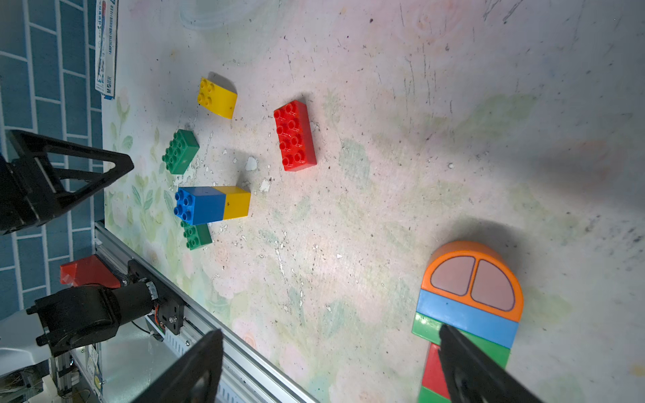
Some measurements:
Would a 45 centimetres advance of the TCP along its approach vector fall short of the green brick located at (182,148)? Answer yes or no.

no

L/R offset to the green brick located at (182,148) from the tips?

Maybe 22.0 centimetres left.

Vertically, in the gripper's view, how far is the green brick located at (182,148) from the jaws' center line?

You need 0.9 centimetres up.

